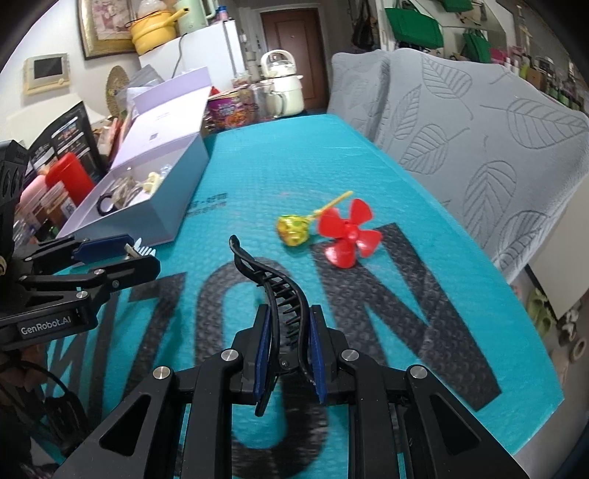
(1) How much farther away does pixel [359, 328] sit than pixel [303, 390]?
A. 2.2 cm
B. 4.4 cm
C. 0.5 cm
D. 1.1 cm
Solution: A
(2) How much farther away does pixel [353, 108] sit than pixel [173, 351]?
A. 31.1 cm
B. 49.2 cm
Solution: B
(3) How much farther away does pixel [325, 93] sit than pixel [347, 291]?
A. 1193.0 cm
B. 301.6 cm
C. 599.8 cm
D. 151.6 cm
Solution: B
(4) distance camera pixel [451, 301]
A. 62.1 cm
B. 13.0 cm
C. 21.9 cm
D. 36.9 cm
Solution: B
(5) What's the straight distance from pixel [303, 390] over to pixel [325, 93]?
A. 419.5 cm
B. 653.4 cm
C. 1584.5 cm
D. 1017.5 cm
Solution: A
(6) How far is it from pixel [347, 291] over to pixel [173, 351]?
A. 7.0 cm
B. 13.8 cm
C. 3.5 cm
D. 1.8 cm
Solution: B
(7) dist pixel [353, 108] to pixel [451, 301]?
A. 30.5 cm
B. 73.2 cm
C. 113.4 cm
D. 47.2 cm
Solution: B
